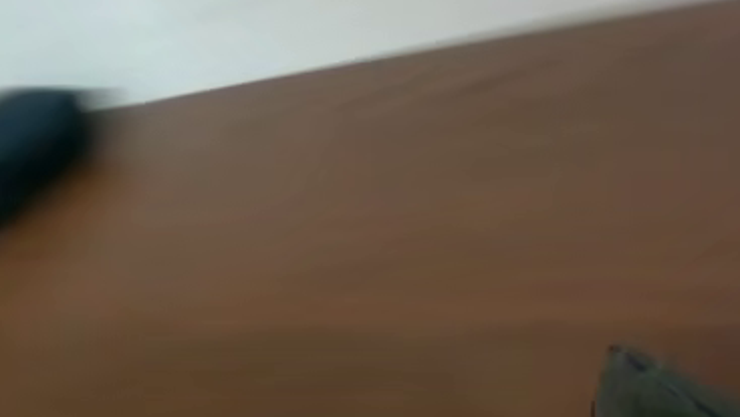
Q1. So how far away from us is the spot at (523, 29) in this picture (cm)?
A1. 56.3

Q2. What's the z-distance of the spot at (426, 154) from the camera (cm)?
A2. 46.2

Q3. How far off is the spot at (130, 192) from whoever took this picture (cm)?
A3. 57.8

Q4. Which has the larger depth value, the spot at (374, 252) or the spot at (464, 385)?
A4. spot at (374, 252)

Q5. If you measured straight from the spot at (426, 154) to the spot at (374, 252) with a ruler, what would you get (cm)?
A5. 9.8

Q6. Which one is more distant from the lens: the spot at (507, 119) or the spot at (694, 144)?
A6. spot at (507, 119)

